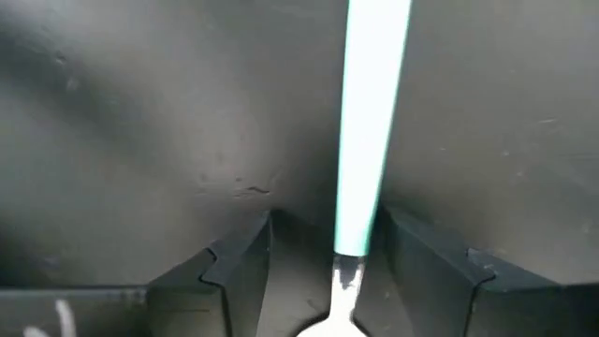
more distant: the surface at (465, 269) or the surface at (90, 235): surface at (90, 235)
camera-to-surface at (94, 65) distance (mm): 114
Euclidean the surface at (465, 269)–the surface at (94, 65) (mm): 138
